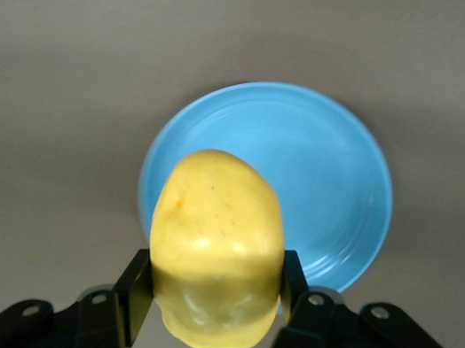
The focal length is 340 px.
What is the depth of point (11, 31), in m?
0.283
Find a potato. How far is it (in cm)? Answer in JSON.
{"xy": [216, 246], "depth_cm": 13.0}
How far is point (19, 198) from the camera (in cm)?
32.0
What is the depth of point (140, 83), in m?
0.283
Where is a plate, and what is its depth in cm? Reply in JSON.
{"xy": [315, 153], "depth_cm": 27.5}
